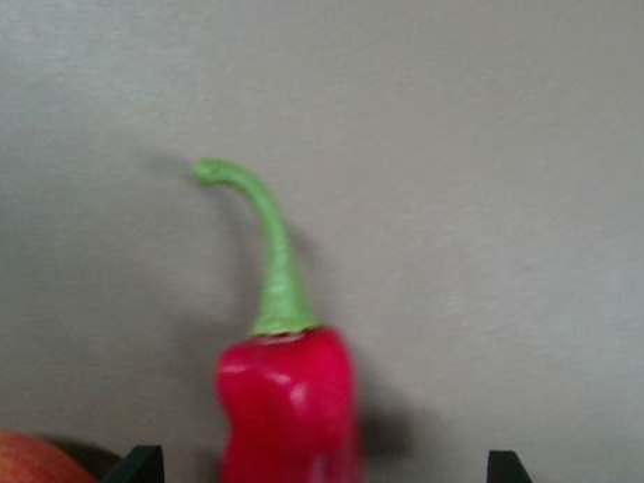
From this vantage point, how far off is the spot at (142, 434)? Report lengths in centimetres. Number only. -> 16.6
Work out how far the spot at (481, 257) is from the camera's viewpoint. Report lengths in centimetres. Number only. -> 17.1
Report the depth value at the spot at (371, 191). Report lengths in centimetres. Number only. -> 17.1
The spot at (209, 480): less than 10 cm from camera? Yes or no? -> No
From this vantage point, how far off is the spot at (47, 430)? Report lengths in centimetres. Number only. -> 16.6
